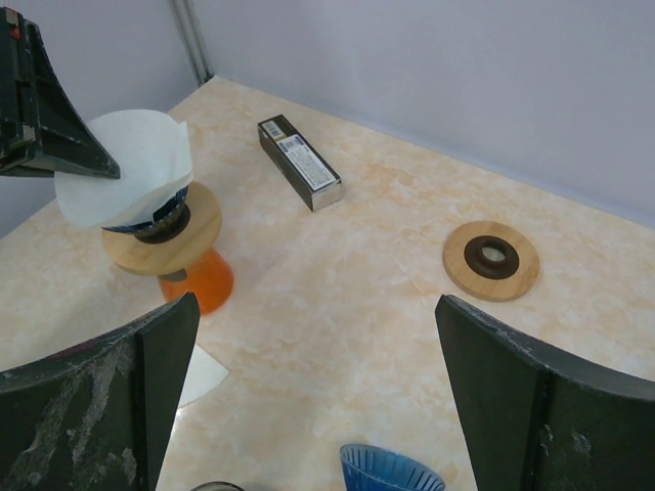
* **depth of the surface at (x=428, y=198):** 59.7 centimeters.
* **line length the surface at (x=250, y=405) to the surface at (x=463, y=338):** 36.5 centimeters.
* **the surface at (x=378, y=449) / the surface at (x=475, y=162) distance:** 45.2 centimeters.
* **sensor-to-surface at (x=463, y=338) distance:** 12.3 centimeters.
